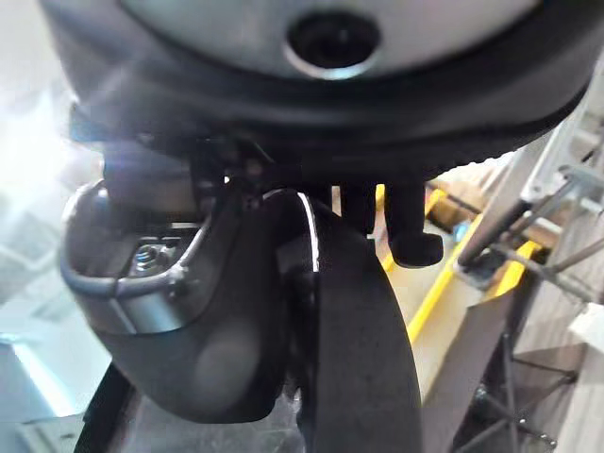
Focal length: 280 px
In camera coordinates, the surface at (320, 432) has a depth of 0.05 m.
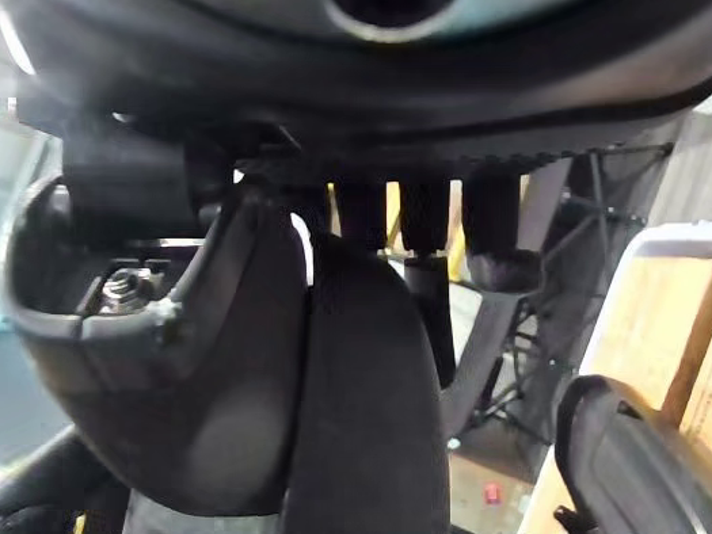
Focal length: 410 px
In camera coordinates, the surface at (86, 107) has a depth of 0.06 m.
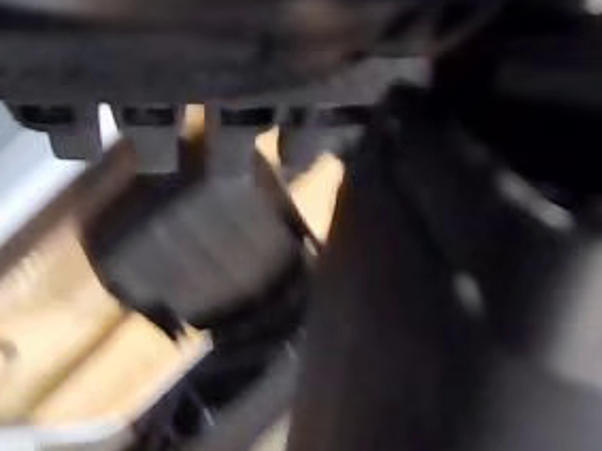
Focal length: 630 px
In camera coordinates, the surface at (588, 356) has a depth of 0.05 m.
